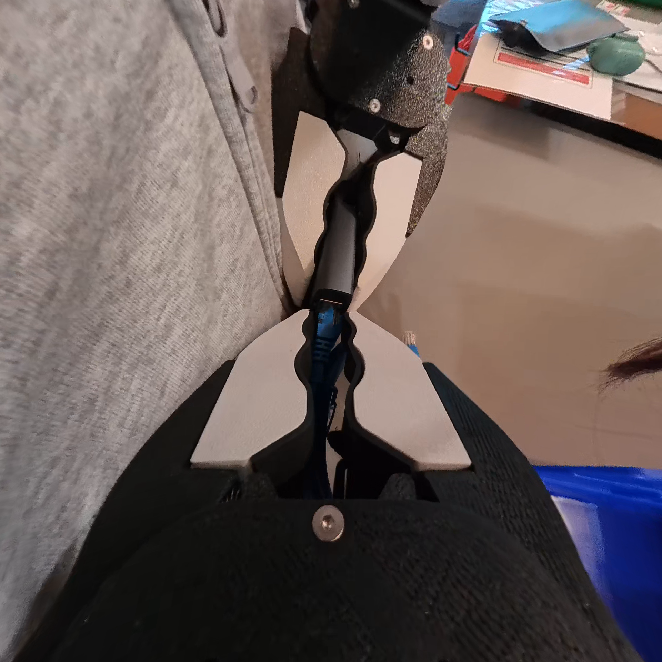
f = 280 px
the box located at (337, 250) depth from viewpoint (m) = 0.139
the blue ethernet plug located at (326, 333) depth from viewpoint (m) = 0.128
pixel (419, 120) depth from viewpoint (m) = 0.143
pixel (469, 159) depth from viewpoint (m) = 0.357
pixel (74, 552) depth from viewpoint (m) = 0.062
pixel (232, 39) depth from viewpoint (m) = 0.082
